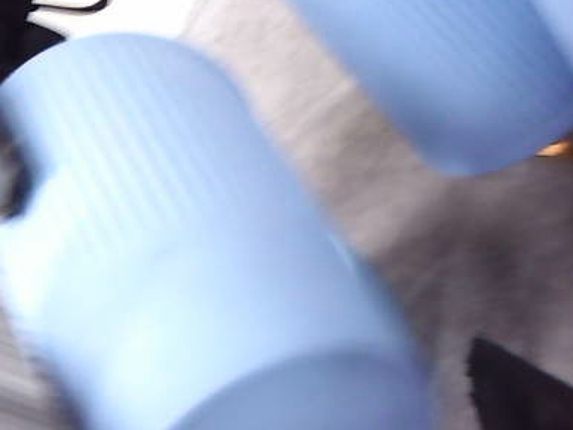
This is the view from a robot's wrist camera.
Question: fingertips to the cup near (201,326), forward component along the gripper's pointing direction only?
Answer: Around 0.9 cm.

